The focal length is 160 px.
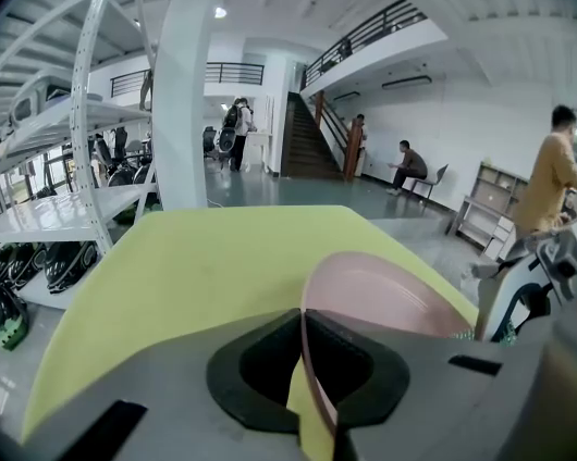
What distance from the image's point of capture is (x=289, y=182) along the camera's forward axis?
2.724 metres

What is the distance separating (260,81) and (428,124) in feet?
17.062

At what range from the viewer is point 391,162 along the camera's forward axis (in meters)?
3.272

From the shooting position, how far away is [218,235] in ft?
1.061

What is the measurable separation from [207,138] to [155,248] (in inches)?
219.67

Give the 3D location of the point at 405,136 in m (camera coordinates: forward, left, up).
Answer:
(2.786, -2.519, 2.081)

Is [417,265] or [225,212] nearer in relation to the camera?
[417,265]

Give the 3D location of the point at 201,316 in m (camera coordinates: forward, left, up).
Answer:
(0.174, 0.106, -0.104)

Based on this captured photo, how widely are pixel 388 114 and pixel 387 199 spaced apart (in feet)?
8.091

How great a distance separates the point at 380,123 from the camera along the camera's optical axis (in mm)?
3274

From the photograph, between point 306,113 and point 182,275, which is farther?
point 306,113

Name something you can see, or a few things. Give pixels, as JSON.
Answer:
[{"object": "pale pink round plate", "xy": [382, 294]}]

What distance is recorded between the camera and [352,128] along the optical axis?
288.1 cm

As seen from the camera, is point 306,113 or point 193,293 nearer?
point 193,293

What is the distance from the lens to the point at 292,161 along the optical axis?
3.187 meters

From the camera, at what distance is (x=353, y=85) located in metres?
3.425

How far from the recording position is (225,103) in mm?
4586

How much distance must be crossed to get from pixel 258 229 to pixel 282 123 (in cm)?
280.6
